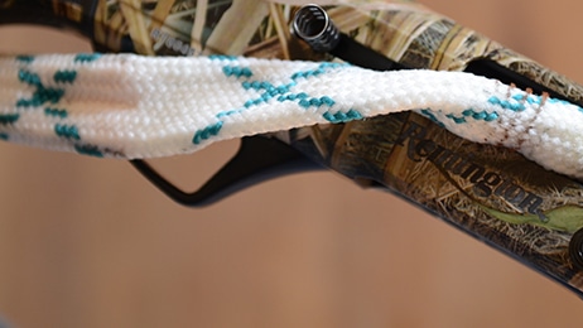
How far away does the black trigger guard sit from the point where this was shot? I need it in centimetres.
41.8 cm
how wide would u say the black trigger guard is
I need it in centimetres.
1.5 cm
